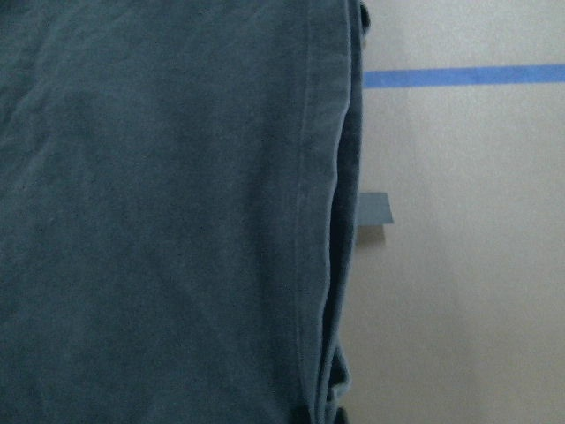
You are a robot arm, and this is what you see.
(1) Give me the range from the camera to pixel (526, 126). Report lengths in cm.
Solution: 19.5 centimetres
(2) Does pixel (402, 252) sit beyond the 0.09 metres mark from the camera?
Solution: yes
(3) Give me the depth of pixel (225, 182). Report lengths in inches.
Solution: 8.4 inches
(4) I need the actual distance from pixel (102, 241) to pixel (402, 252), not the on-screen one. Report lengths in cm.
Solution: 15.2 centimetres
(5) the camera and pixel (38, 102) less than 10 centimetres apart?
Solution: no
